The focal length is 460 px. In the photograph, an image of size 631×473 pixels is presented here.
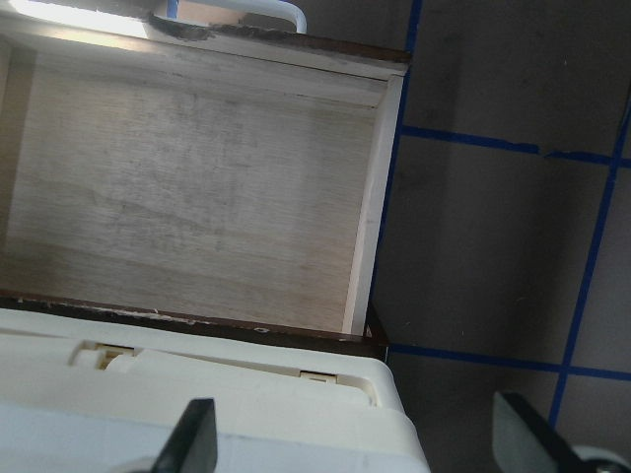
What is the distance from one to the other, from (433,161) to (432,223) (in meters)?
0.065

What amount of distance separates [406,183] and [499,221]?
0.354 ft

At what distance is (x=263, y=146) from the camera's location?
371 millimetres

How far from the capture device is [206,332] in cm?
28.6

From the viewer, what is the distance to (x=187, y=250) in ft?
1.209

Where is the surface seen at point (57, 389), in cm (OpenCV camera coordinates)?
(-11.7, 6.8, 20.5)

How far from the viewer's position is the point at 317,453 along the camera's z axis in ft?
0.640

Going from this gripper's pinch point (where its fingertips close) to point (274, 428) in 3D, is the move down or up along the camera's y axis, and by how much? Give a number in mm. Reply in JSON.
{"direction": "down", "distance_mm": 27}

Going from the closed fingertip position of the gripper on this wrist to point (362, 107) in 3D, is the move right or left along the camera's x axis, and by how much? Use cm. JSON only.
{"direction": "right", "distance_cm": 2.5}

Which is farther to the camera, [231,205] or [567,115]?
[567,115]

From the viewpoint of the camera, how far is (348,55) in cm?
30.8

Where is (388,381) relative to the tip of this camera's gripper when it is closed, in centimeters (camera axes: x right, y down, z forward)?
(3.0, 2.6, 10.6)

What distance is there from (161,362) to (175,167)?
0.175m

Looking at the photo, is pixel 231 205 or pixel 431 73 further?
pixel 431 73

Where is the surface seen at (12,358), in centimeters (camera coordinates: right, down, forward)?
(-15.3, 6.0, 22.9)

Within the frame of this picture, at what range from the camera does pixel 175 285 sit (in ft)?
1.208

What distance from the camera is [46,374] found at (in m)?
0.215

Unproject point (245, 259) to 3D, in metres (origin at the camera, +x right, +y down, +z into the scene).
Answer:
(-0.058, 0.017, 0.370)

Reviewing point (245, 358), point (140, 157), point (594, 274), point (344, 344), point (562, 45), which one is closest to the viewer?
point (245, 358)

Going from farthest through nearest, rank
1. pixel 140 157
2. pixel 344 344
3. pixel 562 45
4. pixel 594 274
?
pixel 594 274 > pixel 562 45 > pixel 140 157 > pixel 344 344

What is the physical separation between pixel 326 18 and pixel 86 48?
0.229m

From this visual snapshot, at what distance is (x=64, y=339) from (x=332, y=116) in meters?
0.247

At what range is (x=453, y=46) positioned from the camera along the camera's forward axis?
46.1cm

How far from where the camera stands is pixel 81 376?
219 mm

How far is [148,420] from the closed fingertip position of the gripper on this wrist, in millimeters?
95

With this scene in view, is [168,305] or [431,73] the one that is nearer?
[168,305]

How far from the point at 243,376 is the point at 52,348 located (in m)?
0.103
